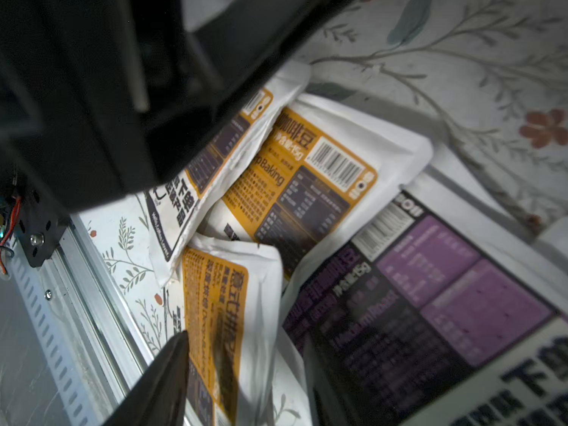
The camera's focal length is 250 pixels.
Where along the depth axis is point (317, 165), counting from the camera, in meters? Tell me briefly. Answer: Somewhere near 0.110 m.
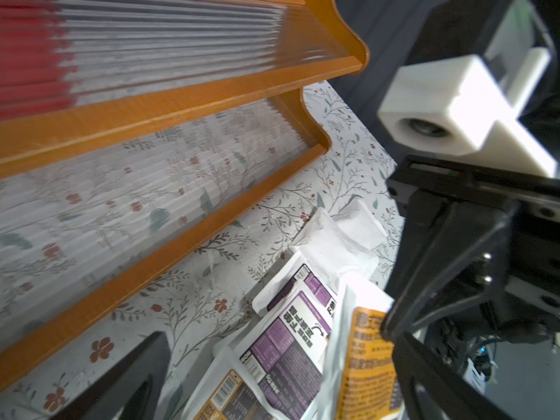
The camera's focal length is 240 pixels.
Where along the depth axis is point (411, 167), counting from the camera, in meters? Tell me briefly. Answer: Somewhere near 0.162 m.
